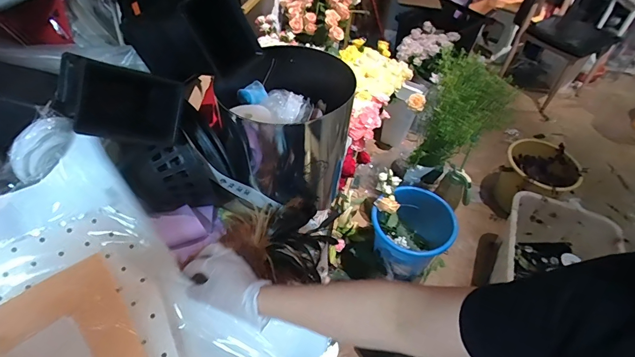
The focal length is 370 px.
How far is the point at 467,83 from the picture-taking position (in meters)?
1.540

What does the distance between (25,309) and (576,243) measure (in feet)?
6.364

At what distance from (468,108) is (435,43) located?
96.4cm

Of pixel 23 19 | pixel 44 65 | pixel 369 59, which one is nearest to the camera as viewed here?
pixel 44 65

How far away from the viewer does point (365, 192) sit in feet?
6.423

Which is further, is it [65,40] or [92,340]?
[65,40]

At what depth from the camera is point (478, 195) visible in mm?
2072

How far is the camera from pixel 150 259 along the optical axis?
59.3 cm

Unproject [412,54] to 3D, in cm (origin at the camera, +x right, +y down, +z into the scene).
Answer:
(55.8, -72.5, 217.5)

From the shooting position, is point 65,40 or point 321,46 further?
point 321,46

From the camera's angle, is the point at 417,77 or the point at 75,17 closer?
the point at 75,17

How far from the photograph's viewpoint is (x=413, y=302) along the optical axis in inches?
15.21

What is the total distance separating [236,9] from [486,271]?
1.496 metres

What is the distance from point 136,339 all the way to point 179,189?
0.772 ft

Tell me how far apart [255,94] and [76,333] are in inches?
19.44

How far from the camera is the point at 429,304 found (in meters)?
0.376

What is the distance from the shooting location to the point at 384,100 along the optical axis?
152.4cm

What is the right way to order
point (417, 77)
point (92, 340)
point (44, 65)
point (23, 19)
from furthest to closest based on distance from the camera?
point (417, 77)
point (23, 19)
point (44, 65)
point (92, 340)

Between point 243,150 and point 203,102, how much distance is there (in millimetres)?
229

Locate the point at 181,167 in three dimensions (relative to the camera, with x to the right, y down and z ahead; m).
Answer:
(-0.225, -0.017, 0.616)

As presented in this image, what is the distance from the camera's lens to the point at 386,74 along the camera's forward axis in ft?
5.306

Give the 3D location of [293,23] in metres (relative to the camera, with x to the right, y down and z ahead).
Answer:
(-0.094, -0.614, 1.476)

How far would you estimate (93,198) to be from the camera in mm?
602
